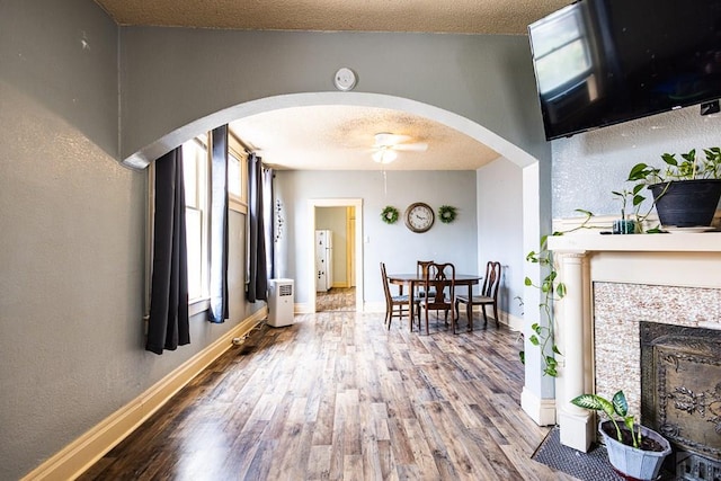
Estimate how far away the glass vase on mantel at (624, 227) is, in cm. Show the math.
Endpoints: (612, 227), (636, 227)
True size: about 12.0 cm
Apparent size = 636 - 612 = 24 px
Focal length: about 360 px
Distance from the camera = focal length * true size / apparent size = 360 * 12.0 / 24 = 180.0 cm
